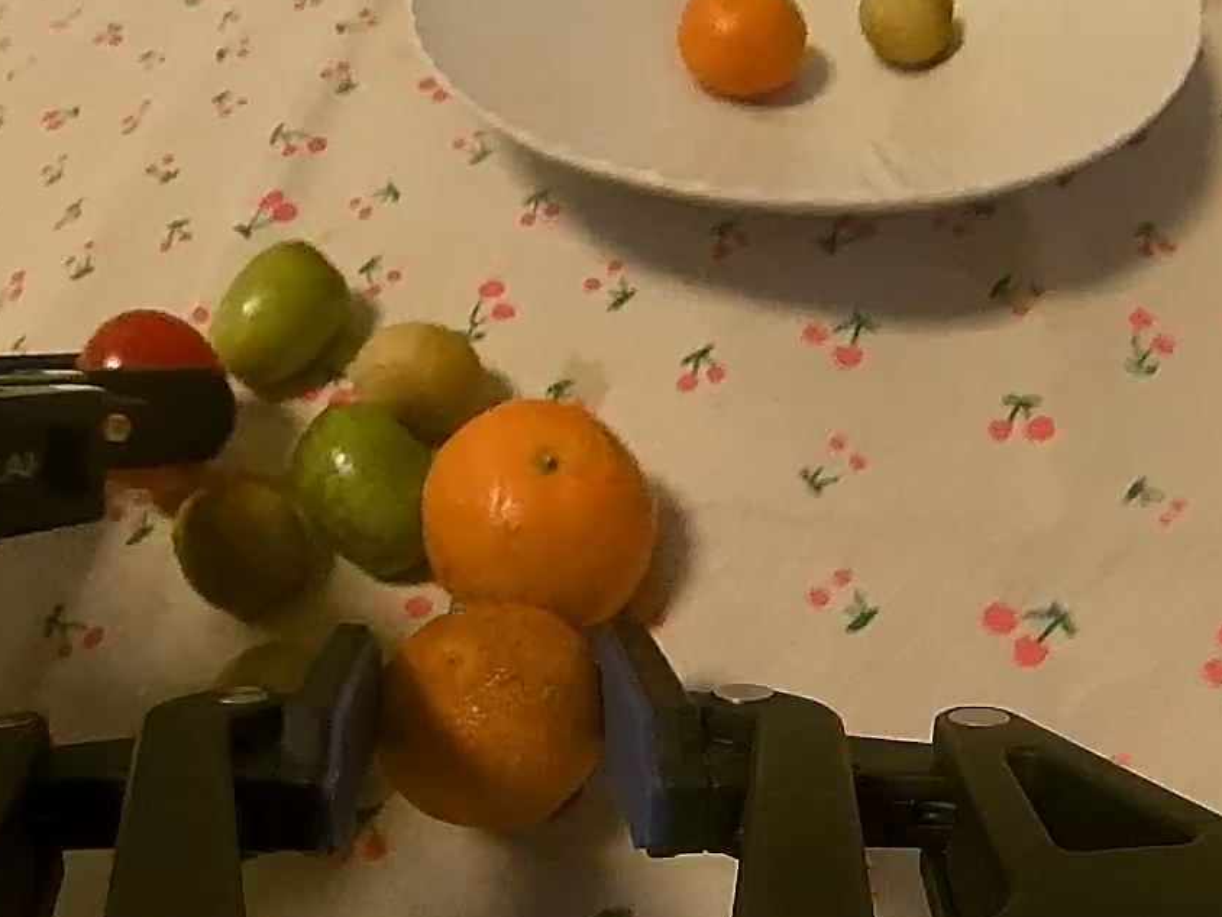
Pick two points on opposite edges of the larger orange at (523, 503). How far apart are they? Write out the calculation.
Real span ≈ 4.2 cm
Edge pixels: (425, 481), (659, 534)
Span in the image = sqrt((659 - 425)^2 + (534 - 481)^2) = 240 px
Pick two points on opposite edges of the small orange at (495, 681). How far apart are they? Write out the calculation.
Real span ≈ 2.9 cm
Edge pixels: (484, 830), (502, 601)
Span in the image = sqrt((502 - 484)^2 + (830 - 601)^2) = 230 px
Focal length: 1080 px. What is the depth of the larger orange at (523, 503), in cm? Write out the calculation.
Depth = focal length * real span / span in the image = 1080 * 4.2 / 240 = 18.9 cm
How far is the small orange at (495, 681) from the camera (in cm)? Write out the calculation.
Depth = focal length * real span / span in the image = 1080 * 2.9 / 230 = 13.6 cm
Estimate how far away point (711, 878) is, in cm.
16.2
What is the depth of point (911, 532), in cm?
19.3
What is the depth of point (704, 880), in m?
0.162
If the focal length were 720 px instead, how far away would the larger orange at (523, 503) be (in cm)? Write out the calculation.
Depth = focal length * real span / span in the image = 720 * 4.2 / 240 = 12.6 cm
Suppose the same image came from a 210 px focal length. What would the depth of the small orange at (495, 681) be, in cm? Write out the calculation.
Depth = focal length * real span / span in the image = 210 * 2.9 / 230 = 2.6 cm
